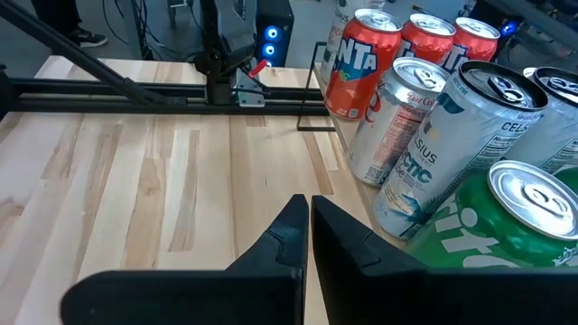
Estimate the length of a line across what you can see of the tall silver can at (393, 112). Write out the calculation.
True size ≈ 12.8 cm
Edges: (355, 175), (426, 61)
Apparent size = √((426 - 355)² + (175 - 61)²) = 134 px
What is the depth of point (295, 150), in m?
0.544
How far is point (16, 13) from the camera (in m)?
0.402
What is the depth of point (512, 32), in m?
2.848
